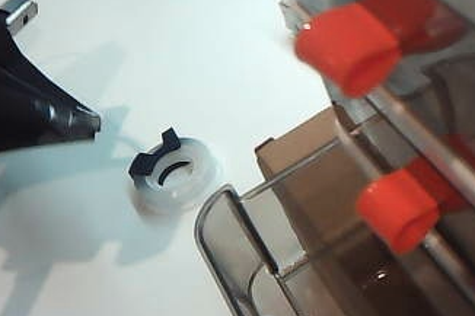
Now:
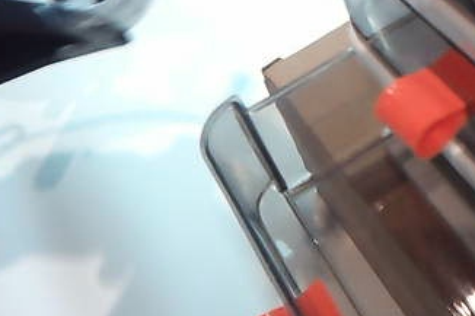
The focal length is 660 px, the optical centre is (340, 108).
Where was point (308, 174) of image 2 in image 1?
[301, 252]
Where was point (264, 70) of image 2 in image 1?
[257, 150]
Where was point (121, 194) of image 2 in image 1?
[116, 265]
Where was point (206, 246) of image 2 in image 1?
out of view
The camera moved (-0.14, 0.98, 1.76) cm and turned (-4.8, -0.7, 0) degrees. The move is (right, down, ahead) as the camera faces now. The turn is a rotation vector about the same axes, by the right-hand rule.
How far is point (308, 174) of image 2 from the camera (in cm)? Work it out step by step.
Same point in image 1: (301, 252)
Lens distortion: small
Without the rotation = (301, 252) rotated by (4.8, 0.7, 0) degrees = (310, 195)
Disparity in y = 195 − 174 = 21 px
Pixels from centre = 195 − 108 = 87 px
Depth = (focal length × move down − pixels from centre × move ahead) ÷ disparity = (660 × 0.98 − 87 × 1.76) ÷ 21 = (646.8 − 153.12) ÷ 21 = 493.68 ÷ 21 = 23.5 cm
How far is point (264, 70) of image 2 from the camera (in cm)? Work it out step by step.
Same point in image 1: (257, 150)
Lens distortion: small
Without the rotation = (257, 150) rotated by (4.8, 0.7, 0) degrees = (265, 95)
Disparity in y = 95 − 70 = 25 px
Pixels from centre = 95 − 108 = -13 px
Depth = (focal length × move down − pixels from centre × move ahead) ÷ disparity = (660 × 0.98 − (-13) × 1.76) ÷ 25 = (646.8 − (-22.88)) ÷ 25 = 669.68 ÷ 25 = 26.8 cm
